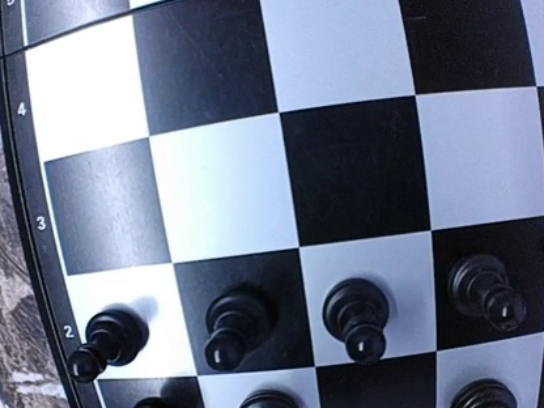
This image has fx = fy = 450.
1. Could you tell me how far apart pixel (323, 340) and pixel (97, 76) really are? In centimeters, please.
around 8.7 centimetres
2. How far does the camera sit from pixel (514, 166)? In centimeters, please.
around 9.6 centimetres
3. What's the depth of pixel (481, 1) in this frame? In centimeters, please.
around 9.2 centimetres
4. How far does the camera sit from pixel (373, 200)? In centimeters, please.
around 10.1 centimetres
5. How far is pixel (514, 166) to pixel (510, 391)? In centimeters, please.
around 5.9 centimetres
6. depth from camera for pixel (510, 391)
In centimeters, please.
around 10.0 centimetres
